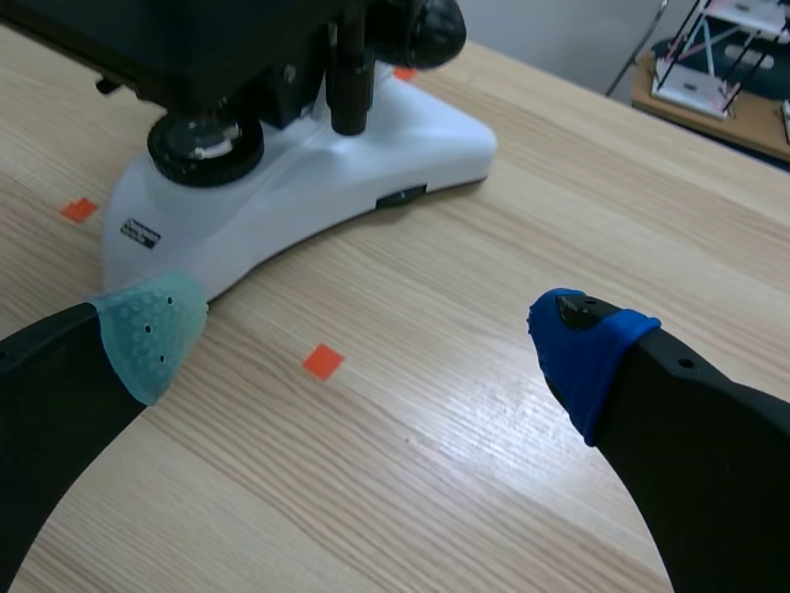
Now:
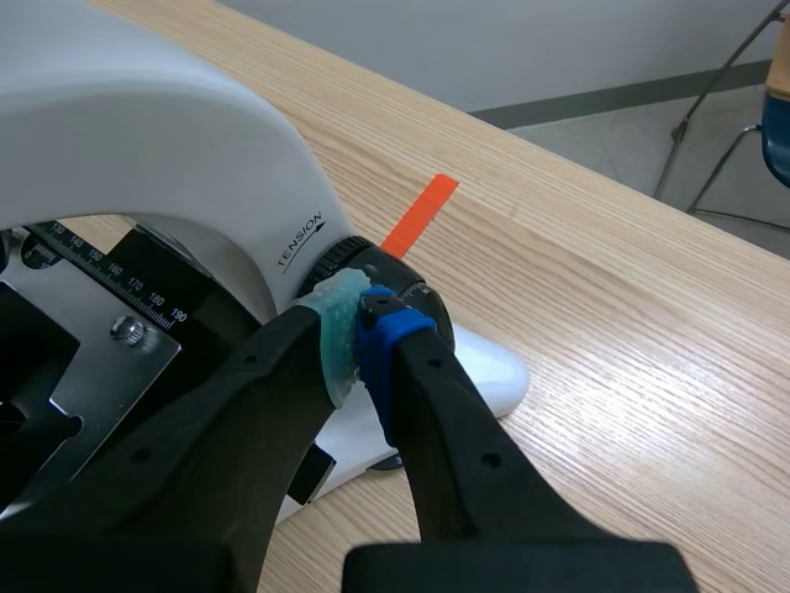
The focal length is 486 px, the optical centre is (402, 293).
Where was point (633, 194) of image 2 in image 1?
[554, 77]
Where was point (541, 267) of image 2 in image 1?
[493, 110]
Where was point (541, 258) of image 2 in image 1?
[492, 106]
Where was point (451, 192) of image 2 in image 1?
hidden
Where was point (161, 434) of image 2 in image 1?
on the gripper
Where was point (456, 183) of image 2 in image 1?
hidden
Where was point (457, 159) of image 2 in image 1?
hidden
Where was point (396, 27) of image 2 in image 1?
hidden
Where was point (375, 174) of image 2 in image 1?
hidden
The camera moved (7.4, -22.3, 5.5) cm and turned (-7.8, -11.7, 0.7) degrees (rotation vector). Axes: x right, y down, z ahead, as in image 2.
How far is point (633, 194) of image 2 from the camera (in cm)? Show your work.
Same point in image 1: (554, 77)
Lens distortion: small
Corrected for the turn = (554, 77) rotated by (7.8, 11.7, -0.7) degrees = (687, -37)
Shift in y = -37 - 194 = -231 px
Pixels from centre = -37 - 293 = -330 px
Depth = (focal length * move down - pixels from centre * move ahead) / shift = (486 * (-22.3) - (-330) * 5.5) / (-231) = (-10837.8 - (-1815)) / (-231) = -9022.8 / (-231) = 39.1 cm
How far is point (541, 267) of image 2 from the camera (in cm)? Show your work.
Same point in image 1: (493, 110)
Lens distortion: small
Corrected for the turn = (493, 110) rotated by (7.8, 11.7, -0.7) degrees = (609, 13)
Shift in y = 13 - 267 = -254 px
Pixels from centre = 13 - 293 = -280 px
Depth = (focal length * move down - pixels from centre * move ahead) / shift = (486 * (-22.3) - (-280) * 5.5) / (-254) = (-10837.8 - (-1540)) / (-254) = -9297.8 / (-254) = 36.6 cm
